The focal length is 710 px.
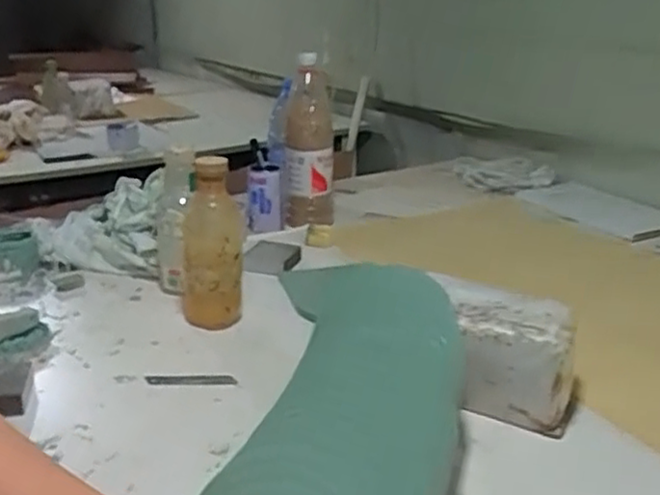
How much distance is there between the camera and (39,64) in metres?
2.502

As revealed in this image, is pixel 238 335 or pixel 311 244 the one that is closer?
pixel 238 335

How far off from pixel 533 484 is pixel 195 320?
1.499ft

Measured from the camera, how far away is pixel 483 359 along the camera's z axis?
699 millimetres

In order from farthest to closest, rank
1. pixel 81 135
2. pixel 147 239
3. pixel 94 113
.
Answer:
pixel 94 113
pixel 81 135
pixel 147 239

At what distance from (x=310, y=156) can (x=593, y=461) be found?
0.745 meters

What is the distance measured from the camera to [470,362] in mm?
708

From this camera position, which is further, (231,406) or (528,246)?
(528,246)

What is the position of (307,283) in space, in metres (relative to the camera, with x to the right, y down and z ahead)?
(-0.032, 0.051, 1.000)

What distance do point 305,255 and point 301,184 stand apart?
203 mm

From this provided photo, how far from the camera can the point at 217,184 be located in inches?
32.94

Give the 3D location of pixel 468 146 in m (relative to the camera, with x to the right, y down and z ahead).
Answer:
(0.341, -0.249, 1.763)

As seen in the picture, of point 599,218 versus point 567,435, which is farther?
point 599,218

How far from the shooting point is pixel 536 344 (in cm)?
68.2

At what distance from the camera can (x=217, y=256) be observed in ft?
2.879

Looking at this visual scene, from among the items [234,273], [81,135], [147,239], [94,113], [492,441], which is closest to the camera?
[492,441]

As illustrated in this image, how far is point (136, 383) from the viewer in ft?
2.518

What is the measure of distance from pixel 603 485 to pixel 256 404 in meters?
0.330

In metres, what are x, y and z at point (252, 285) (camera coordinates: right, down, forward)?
(-0.112, 0.055, 1.024)

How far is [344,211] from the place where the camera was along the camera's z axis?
4.576 feet

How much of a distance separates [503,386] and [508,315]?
0.232ft

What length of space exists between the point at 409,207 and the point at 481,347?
0.765m

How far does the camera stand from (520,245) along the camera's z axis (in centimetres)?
120.6
